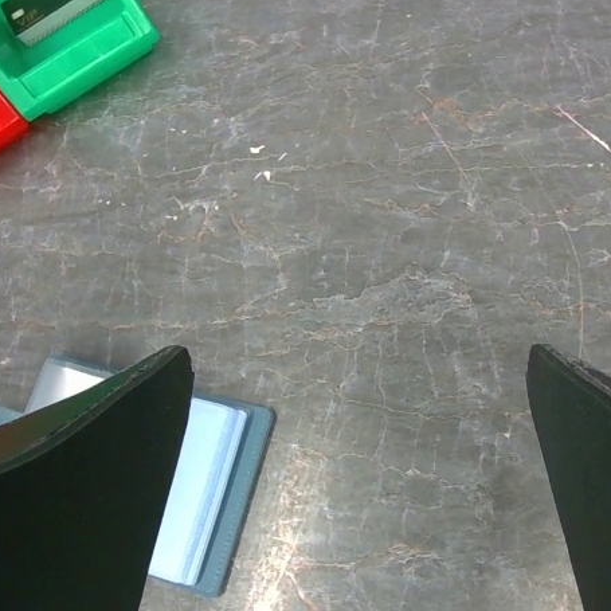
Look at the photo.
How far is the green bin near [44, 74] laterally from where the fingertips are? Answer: 237 millimetres left
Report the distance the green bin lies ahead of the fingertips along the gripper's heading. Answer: 315 millimetres
